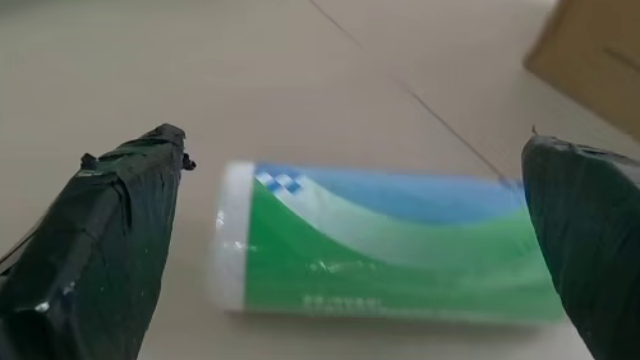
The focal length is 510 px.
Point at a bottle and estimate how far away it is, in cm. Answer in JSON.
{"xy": [388, 240], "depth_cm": 17.8}
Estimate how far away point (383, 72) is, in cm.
32.4
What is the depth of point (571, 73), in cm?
31.7
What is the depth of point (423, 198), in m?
0.19
